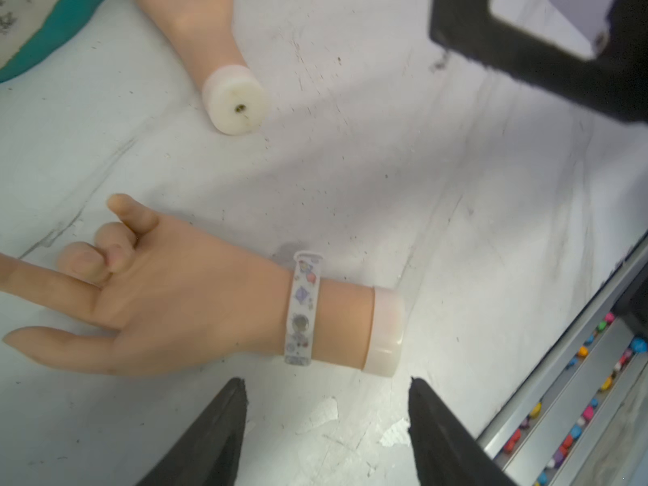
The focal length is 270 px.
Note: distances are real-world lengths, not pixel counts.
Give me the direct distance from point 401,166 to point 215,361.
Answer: Just about 223 mm.
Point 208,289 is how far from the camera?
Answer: The camera is 159 mm from point 208,289.
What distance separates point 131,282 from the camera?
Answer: It's roughly 165 mm from the lens.
